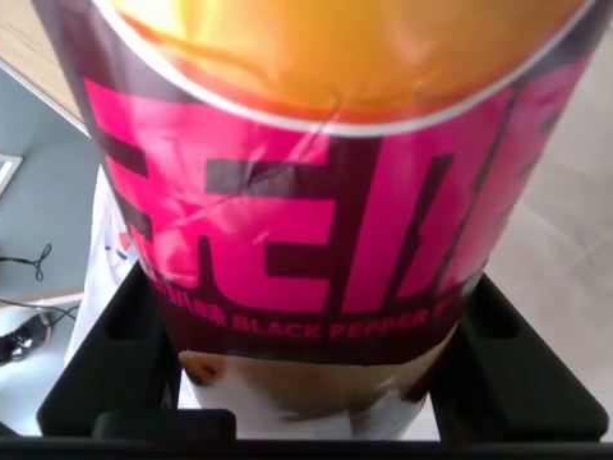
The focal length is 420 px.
**Question:** Can you tell how far the spot at [21, 267] is from the camera, in cm? Number only.
**Answer:** 132.8

**Question:** Tell me if the chips can seen at [332, 192] is nearer to the camera than 7 cm. Write 1 for yes and 0 for no.
**Answer:** 1

**Question:** Which is at a greater distance from the camera, the spot at [607, 171] or the spot at [220, 391]?
**Answer:** spot at [607, 171]

**Question:** Tell me the distance from the camera to the spot at [224, 268]. (Unit: cm) Number only.
**Answer:** 5.8

**Question:** Please determine whether the spot at [28, 276] is closer to the camera than the spot at [406, 382]. Write 1 for yes and 0 for no.
**Answer:** 0

**Question:** From the camera, how far is the spot at [560, 385], in cm? Number only.
**Answer:** 7.7

